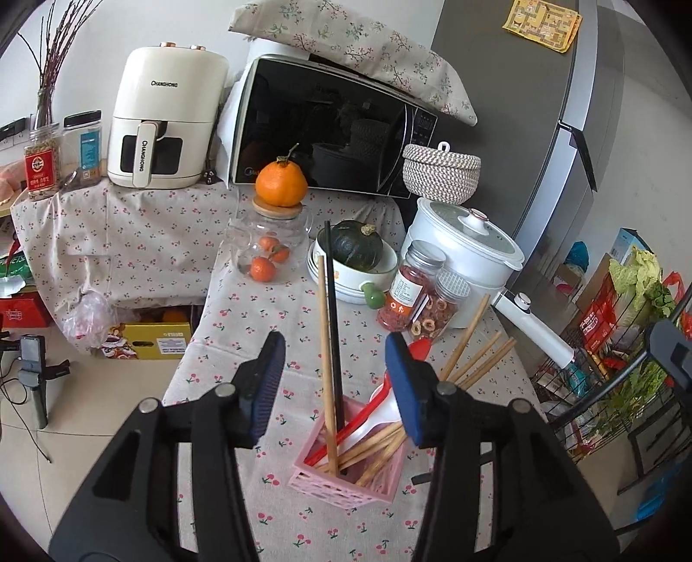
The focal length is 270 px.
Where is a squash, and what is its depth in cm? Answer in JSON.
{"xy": [357, 244], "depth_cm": 43.2}
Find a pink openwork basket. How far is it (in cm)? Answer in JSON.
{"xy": [337, 486], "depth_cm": 14.0}
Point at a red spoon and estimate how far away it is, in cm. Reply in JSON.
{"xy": [419, 348], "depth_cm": 17.0}
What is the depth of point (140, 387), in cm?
46.9
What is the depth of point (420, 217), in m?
0.441
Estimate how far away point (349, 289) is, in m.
0.421
